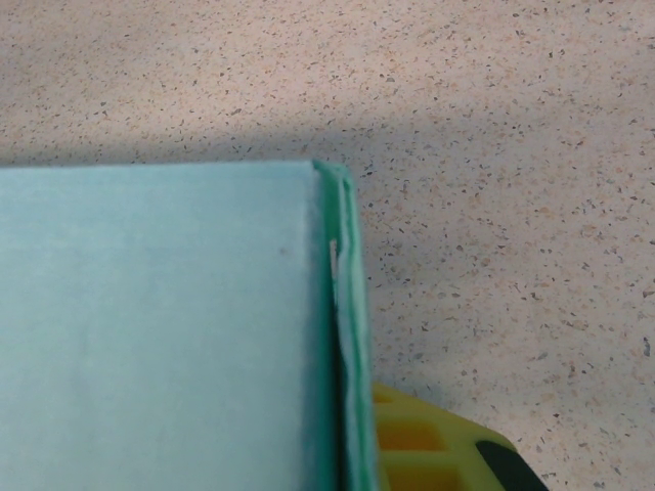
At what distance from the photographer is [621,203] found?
194 millimetres

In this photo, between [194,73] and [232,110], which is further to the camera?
[194,73]

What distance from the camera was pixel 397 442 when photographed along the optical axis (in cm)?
7.3

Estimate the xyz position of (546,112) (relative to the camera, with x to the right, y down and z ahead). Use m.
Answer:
(0.121, -0.077, 0.221)

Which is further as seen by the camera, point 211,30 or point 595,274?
point 211,30

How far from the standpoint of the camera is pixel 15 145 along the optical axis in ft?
0.953

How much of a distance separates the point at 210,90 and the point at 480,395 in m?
0.250

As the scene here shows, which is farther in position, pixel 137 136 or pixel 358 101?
pixel 137 136

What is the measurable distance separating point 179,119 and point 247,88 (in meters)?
0.050

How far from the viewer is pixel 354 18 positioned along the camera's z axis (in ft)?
0.909

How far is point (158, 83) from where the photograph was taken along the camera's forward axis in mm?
288

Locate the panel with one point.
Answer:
(155,327)

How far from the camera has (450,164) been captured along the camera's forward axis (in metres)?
0.220

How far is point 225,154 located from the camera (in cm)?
25.1

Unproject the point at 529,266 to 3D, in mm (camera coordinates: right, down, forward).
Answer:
(96, 8, 191)

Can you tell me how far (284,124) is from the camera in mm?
252

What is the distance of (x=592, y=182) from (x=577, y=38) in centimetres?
10.0

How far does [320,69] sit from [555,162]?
6.09 inches

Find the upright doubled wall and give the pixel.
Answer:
(343, 339)
